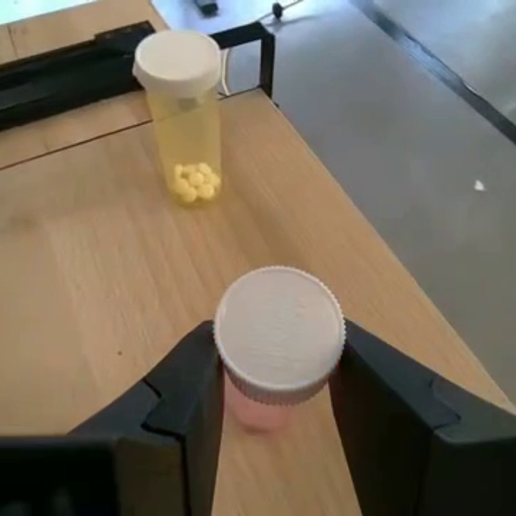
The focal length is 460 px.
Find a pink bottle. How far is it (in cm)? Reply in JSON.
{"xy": [278, 357], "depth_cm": 9.0}
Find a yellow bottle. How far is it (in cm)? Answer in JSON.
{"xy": [181, 118], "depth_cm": 15.7}
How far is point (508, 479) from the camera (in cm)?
4.5
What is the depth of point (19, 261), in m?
0.18
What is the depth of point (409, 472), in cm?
6.5
